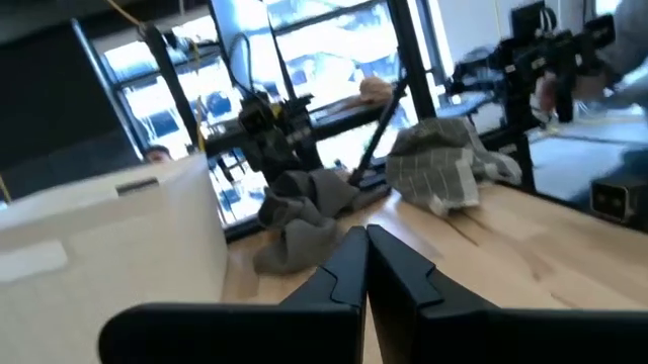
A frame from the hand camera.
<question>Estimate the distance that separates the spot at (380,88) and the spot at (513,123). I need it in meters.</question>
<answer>around 0.53 meters</answer>
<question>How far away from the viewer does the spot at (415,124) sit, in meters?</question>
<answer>around 0.81 meters</answer>
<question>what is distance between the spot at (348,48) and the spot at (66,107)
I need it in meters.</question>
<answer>around 2.41 meters</answer>
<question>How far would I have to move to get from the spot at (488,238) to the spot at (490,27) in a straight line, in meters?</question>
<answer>around 3.23 meters</answer>
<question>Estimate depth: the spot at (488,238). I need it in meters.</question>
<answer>around 0.47 meters</answer>
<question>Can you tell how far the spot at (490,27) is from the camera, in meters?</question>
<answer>around 3.01 meters</answer>
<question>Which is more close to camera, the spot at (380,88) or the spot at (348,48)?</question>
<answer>the spot at (380,88)</answer>
